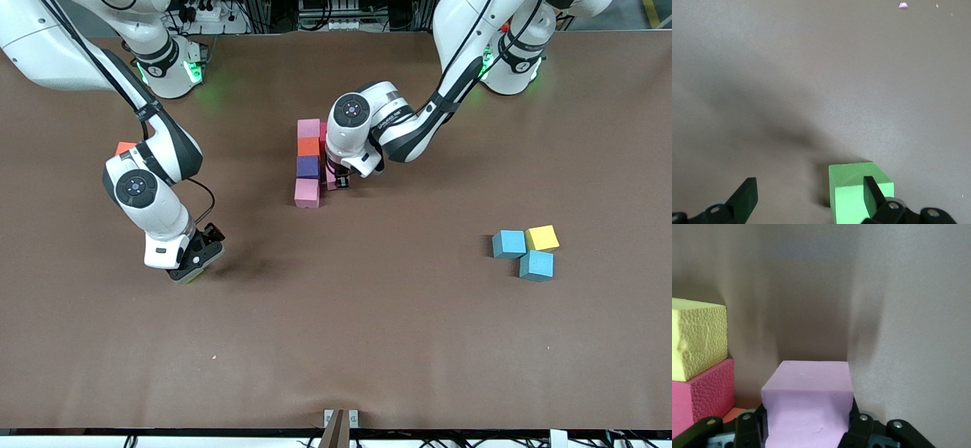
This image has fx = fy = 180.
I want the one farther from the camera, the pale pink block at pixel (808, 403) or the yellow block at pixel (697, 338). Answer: The yellow block
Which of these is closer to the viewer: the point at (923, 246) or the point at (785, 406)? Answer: The point at (785, 406)
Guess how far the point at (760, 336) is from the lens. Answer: Roughly 18.8 centimeters
